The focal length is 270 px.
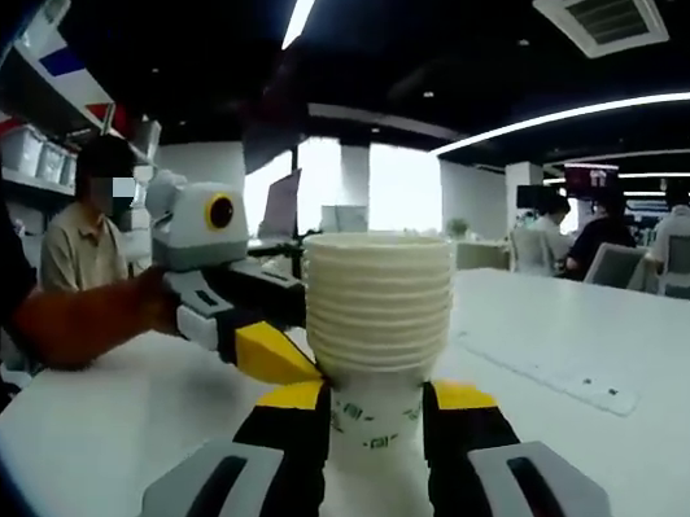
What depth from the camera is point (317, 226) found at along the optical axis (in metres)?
4.973

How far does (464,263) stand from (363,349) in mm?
3900

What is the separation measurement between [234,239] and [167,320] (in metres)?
0.095

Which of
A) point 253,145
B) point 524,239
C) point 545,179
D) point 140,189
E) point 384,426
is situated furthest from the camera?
point 545,179

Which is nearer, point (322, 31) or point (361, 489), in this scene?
point (361, 489)

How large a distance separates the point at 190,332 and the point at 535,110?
471.0 centimetres

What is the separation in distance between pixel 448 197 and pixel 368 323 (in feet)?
20.698

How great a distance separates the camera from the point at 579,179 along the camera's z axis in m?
1.931

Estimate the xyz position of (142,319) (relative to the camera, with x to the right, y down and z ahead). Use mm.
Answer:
(-192, 56, 202)

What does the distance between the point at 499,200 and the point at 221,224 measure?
7447 millimetres

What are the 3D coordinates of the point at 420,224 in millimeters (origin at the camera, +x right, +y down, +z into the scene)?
(1607, -723, 5673)

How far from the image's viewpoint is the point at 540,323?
1.199 ft

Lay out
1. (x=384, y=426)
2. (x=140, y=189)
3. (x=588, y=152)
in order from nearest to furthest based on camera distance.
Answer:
(x=384, y=426) < (x=140, y=189) < (x=588, y=152)

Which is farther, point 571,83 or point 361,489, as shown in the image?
point 571,83

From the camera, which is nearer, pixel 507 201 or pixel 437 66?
pixel 437 66

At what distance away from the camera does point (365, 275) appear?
9.1 cm

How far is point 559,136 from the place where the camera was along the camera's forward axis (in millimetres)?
3708

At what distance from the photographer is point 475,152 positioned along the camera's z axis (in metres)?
5.558

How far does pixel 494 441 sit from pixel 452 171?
259.46 inches

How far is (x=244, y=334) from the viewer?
0.133m

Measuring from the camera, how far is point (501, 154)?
5.429 metres

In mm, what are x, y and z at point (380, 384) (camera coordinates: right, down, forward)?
(14, 51, 103)

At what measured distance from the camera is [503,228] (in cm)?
627.6
